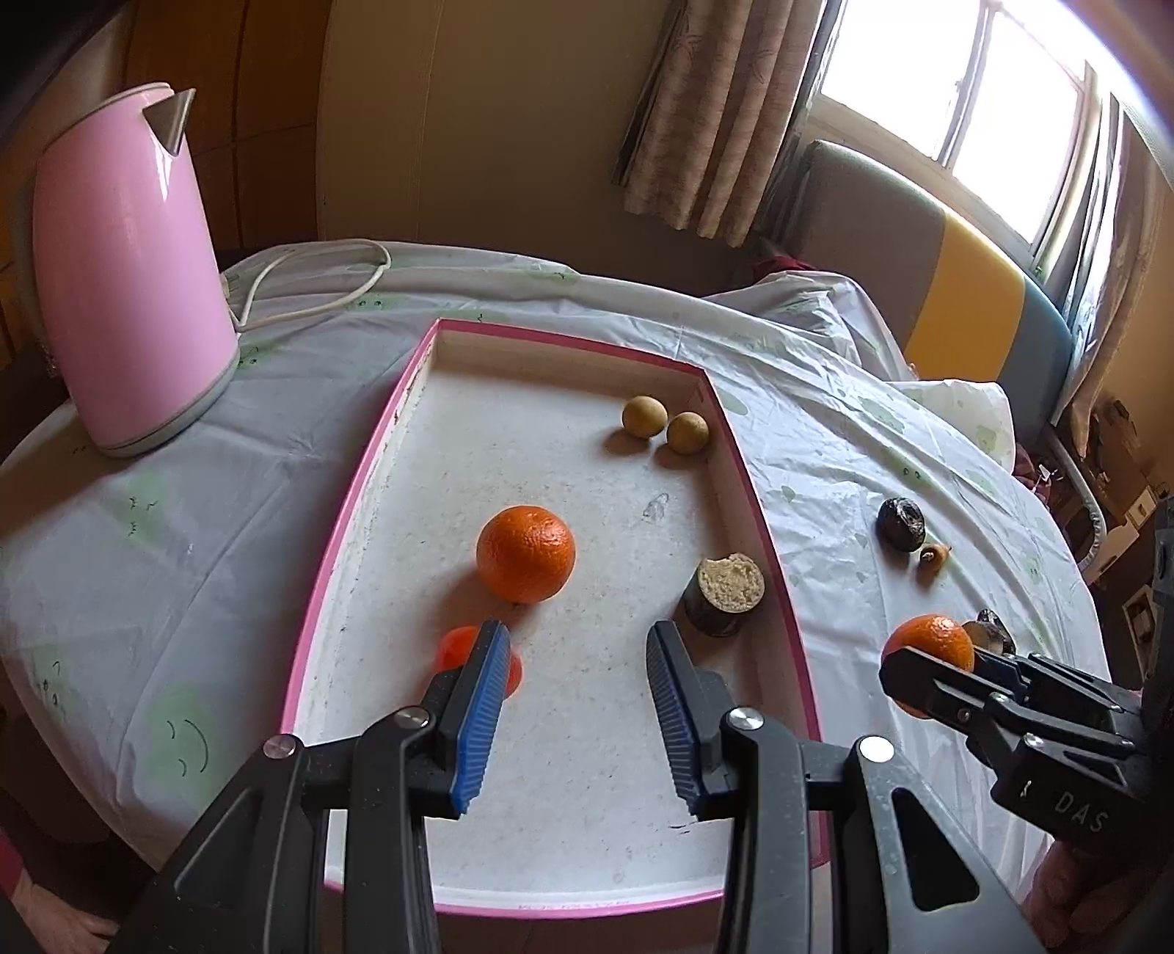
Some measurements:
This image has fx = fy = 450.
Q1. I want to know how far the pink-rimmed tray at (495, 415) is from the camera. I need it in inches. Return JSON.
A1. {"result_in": 10.2}

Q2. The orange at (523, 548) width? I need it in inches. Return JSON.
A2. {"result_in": 1.5}

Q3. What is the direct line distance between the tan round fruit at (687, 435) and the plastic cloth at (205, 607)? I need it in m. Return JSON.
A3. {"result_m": 0.277}

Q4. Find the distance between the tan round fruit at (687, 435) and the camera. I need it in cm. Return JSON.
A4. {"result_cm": 26.4}

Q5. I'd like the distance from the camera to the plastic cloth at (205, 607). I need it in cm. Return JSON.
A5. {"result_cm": 15.1}

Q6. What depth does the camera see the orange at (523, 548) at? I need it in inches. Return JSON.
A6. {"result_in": 6.5}

